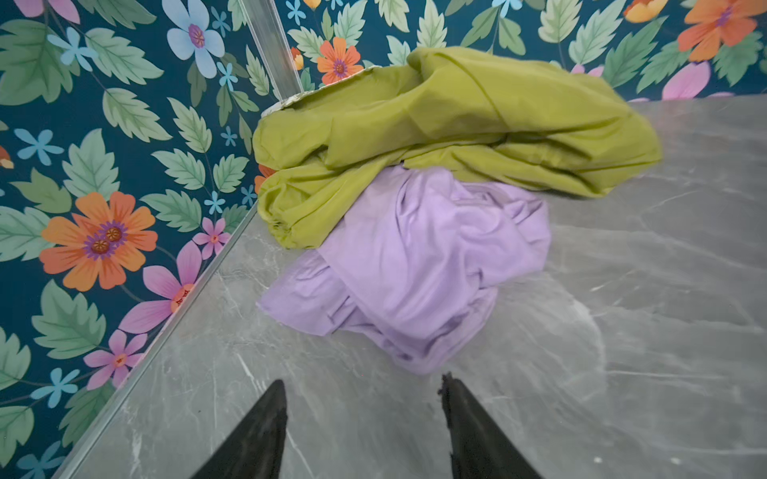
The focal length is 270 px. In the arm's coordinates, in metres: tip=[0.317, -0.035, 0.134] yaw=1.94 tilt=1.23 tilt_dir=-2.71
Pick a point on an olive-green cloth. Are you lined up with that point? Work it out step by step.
Olive-green cloth: at (533, 127)
Where the gripper would land if it went straight down: (398, 452)
Offset right in the picture ≈ 0.132 m
Offset up in the picture ≈ 0.175 m
Picture right, in the arm's axes = (cos(yaw), sin(yaw)) = (cos(1.94), sin(1.94)) = (-0.361, 0.933)
Picture up, in the arm's axes = (-sin(yaw), cos(yaw)) = (-0.933, -0.361)
Move = offset right * picture right + offset up * picture up = 0.132 * (-0.361, 0.933) + 0.175 * (-0.933, -0.361) = (-0.211, 0.060) m
Goal = tip + move = (0.317, -0.035) + (-0.211, 0.060) = (0.106, 0.025) m
Distance to move = sqrt((-0.211)^2 + 0.060^2) = 0.219 m
Lined up (within 0.02 m)? 0.219 >= 0.02, so no
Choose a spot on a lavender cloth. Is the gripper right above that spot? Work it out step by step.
Lavender cloth: at (432, 238)
Where the gripper would land if it went straight down: (398, 452)
Offset right in the picture ≈ 0.043 m
Offset up in the picture ≈ 0.120 m
Picture right, in the arm's axes = (cos(yaw), sin(yaw)) = (cos(1.94), sin(1.94)) = (-0.361, 0.933)
Picture up, in the arm's axes = (-sin(yaw), cos(yaw)) = (-0.933, -0.361)
Move = offset right * picture right + offset up * picture up = 0.043 * (-0.361, 0.933) + 0.120 * (-0.933, -0.361) = (-0.127, -0.003) m
Goal = tip + move = (0.317, -0.035) + (-0.127, -0.003) = (0.190, -0.038) m
Distance to move = sqrt((-0.127)^2 + (-0.003)^2) = 0.127 m
Lined up (within 0.02 m)? 0.127 >= 0.02, so no
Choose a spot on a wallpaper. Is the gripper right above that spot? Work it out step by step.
Wallpaper: at (137, 88)
Where the gripper would land if it went straight down: (398, 452)
Offset right in the picture ≈ -0.259 m
Offset up in the picture ≈ 0.308 m
Picture right, in the arm's axes = (cos(yaw), sin(yaw)) = (cos(1.94), sin(1.94)) = (-0.361, 0.933)
Picture up, in the arm's axes = (-sin(yaw), cos(yaw)) = (-0.933, -0.361)
Move = offset right * picture right + offset up * picture up = -0.259 * (-0.361, 0.933) + 0.308 * (-0.933, -0.361) = (-0.194, -0.353) m
Goal = tip + move = (0.317, -0.035) + (-0.194, -0.353) = (0.123, -0.388) m
Distance to move = sqrt((-0.194)^2 + (-0.353)^2) = 0.403 m
Lined up (within 0.02 m)? 0.403 >= 0.02, so no
